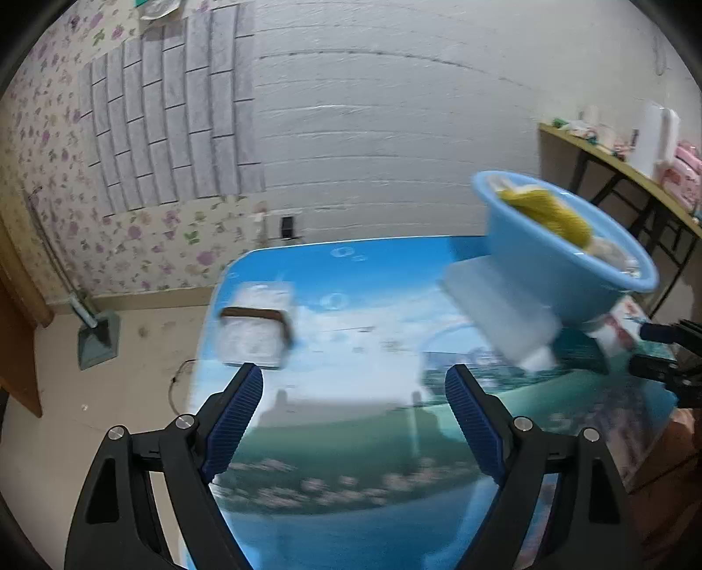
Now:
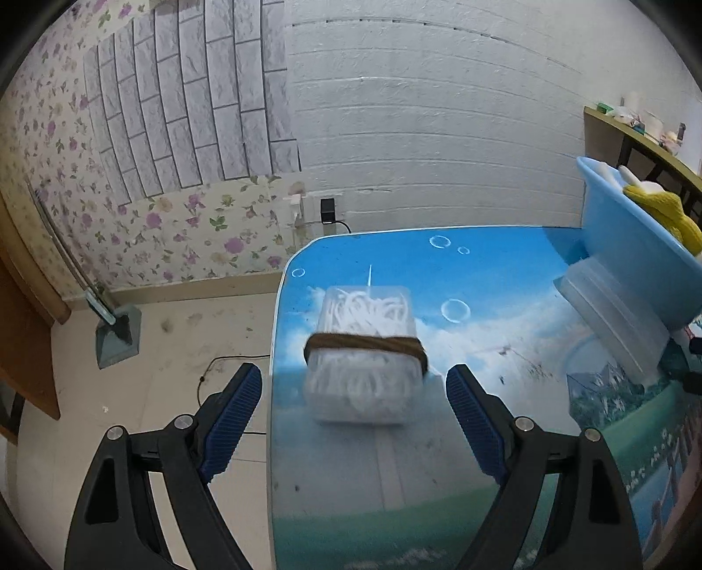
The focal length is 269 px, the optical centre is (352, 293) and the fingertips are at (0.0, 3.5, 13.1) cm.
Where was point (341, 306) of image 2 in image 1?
[247, 294]
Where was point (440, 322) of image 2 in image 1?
[320, 309]
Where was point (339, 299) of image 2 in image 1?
[247, 290]
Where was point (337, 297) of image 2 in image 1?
[246, 288]
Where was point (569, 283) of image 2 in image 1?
[449, 280]
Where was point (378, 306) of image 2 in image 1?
[271, 294]
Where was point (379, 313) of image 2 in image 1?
[270, 299]
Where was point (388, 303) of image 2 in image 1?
[280, 293]
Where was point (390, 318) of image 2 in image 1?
[278, 302]
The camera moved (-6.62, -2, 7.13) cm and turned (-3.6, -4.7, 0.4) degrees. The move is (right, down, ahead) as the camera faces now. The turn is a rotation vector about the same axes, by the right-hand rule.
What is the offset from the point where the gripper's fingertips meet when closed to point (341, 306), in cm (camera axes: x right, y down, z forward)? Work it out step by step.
In image 1: (247, 294)
Lens distortion: too large to triangulate
Estimated depth ≈ 14.9 cm
Right of the camera = (x − centre x) × depth / focal length = (341 − 352) × 14.9 / 269 = -0.6 cm
Down from the camera = (y − centre y) × depth / focal length = (306 − 293) × 14.9 / 269 = 0.7 cm
From the fingertips = (right, down, depth) − fingertips = (-0.6, 0.7, 14.9) − (0.0, 3.5, 13.1) = (-0.6, -2.8, 1.8) cm
Would the fingertips close on that exact spot? no
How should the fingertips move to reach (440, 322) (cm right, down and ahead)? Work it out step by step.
In image 1: (320, 309)
Lens distortion: small
Corrected for the turn = (320, 309) rotated by (3.6, 4.7, -0.4) degrees = (342, 292)
Disparity in x = 342 − 440 = -98 px
Pixels from centre = 342 − 352 = -10 px
Depth = (focal length × move right − pixels from centre × move ahead) / disparity = (269 × (-6.62) − (-10) × 7.13) / (-98) = (-1780.78 − (-71.3)) / (-98) = -1709.48 / (-98) = 17.4 cm
Right of the camera ≈ 6.0 cm
Down from the camera ≈ 2.0 cm
From the fingertips = (right, down, depth) − fingertips = (6.0, 2.0, 17.4) − (0.0, 3.5, 13.1) = (6.0, -1.5, 4.3) cm
Would the fingertips close on that exact spot? no
